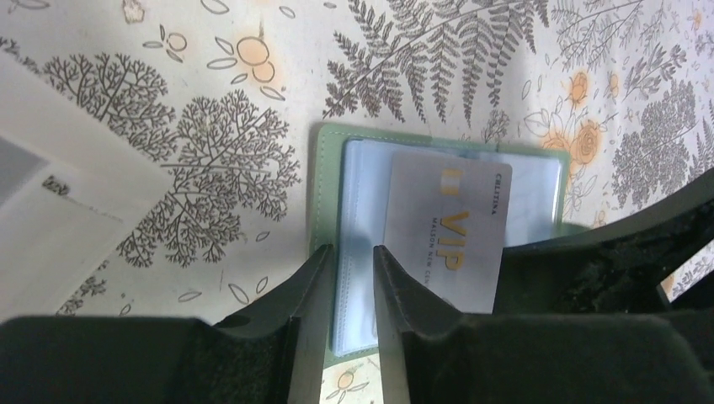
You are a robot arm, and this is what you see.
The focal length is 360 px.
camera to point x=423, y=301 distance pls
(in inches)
It's about 3.4 inches away.
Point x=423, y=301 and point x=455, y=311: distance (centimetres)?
It comes to 0.9 centimetres.
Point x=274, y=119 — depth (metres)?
Depth: 0.135 metres.
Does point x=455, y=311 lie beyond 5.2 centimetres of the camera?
yes
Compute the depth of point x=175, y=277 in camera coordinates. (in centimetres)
Roughly 12.5 centimetres from the viewpoint.
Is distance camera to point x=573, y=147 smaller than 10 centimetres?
no
